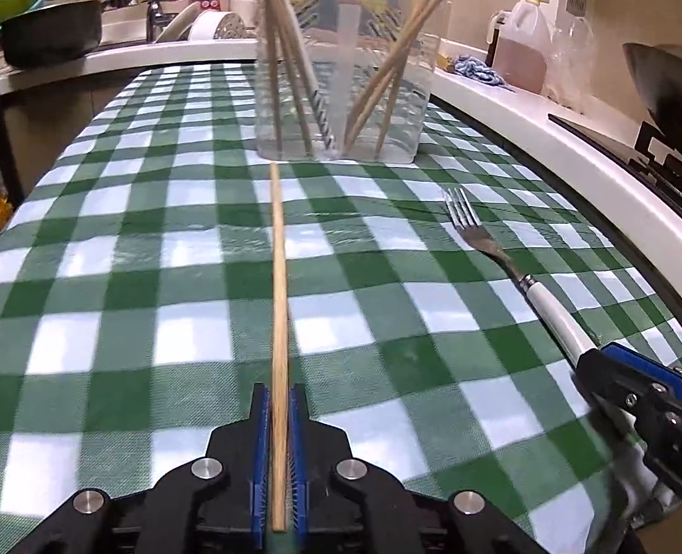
Prompt: Which is closest to the camera between the spot at pixel (414, 510) and the green checked tablecloth at (132, 329)? Reply in plain English.
Response: Of the green checked tablecloth at (132, 329) and the spot at pixel (414, 510), the one nearer the lens is the spot at pixel (414, 510).

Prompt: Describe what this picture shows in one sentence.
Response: A robot gripper holds a thin wooden stick over a green and white checked tablecloth, with a fork to the right and a clear container of sticks behind it, in what looks like a kitchen.

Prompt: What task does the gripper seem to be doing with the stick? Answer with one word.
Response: Grasping

Prompt: distance from camera to the spot at pixel (488, 208) in cm? Reply in plain English.
Response: Relative to the camera, the spot at pixel (488, 208) sits at a depth of 28.1 centimeters.

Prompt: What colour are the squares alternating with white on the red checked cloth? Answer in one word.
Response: Green

Prompt: Estimate, in the real 3D scene, the distance from the green checked tablecloth at (132, 329) to the spot at pixel (182, 128). (Unit: cm) Reply in plain English.
Response: The spot at pixel (182, 128) lies at a distance from the green checked tablecloth at (132, 329) of about 25.9 centimeters.

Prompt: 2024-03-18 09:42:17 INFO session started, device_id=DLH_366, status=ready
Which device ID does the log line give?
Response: DLH_366

